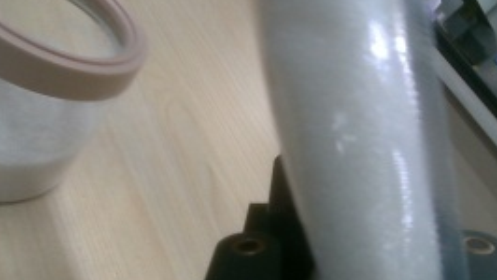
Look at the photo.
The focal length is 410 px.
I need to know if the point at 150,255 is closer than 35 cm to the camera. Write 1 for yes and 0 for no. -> 1
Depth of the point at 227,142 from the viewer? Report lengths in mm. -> 352
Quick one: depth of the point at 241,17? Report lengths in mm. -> 572
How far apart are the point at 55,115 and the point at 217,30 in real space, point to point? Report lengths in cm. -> 34.2
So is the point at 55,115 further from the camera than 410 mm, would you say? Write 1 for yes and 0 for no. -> 0
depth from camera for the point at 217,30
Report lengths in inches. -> 19.4
